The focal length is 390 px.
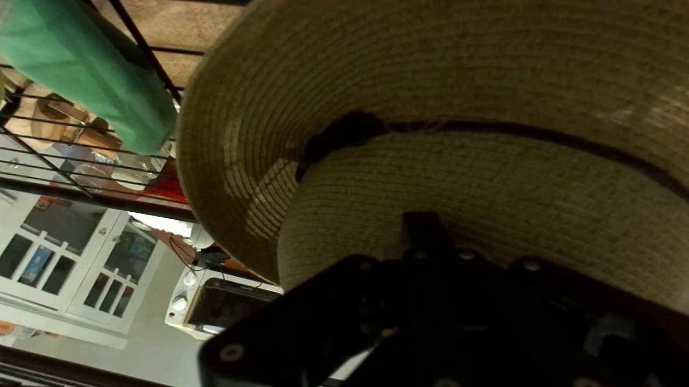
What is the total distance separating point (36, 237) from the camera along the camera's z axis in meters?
1.95

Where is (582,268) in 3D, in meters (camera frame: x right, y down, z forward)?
(0.090, 0.028, 0.151)

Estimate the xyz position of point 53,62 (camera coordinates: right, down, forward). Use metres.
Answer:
(-0.132, -0.060, 0.179)

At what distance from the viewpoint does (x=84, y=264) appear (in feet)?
7.24

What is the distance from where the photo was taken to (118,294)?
2433 mm

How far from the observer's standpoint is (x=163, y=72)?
0.759 feet

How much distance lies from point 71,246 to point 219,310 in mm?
1433

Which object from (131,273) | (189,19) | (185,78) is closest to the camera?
(189,19)

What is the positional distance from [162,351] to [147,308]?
1.071 feet

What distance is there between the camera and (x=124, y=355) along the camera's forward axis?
2424mm

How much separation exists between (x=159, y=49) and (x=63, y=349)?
272.7 centimetres

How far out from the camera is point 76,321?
217.3 cm

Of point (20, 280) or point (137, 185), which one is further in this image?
point (20, 280)

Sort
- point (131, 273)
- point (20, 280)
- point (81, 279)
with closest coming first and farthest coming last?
point (20, 280) < point (81, 279) < point (131, 273)

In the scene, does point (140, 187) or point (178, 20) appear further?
point (140, 187)

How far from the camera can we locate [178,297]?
3.902ft

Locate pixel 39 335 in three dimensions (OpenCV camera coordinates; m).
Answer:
(-1.723, 0.792, 2.222)

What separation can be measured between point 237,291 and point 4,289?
1.37 meters

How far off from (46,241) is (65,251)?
12.0 cm

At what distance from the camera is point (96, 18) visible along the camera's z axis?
17.9cm

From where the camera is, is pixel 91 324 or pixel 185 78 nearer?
pixel 185 78

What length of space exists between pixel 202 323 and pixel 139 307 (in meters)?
1.74

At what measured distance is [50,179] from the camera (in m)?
0.49
